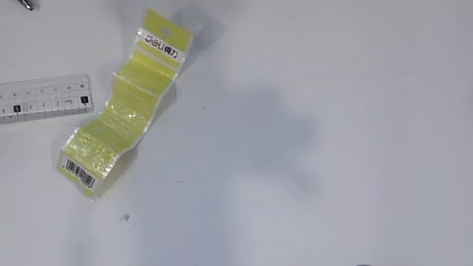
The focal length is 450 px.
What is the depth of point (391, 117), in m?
0.338
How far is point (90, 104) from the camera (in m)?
0.349
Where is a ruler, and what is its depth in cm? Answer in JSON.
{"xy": [22, 101], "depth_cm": 34.8}
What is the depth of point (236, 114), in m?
0.344
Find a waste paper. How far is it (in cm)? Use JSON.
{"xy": [127, 106], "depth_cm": 34.2}
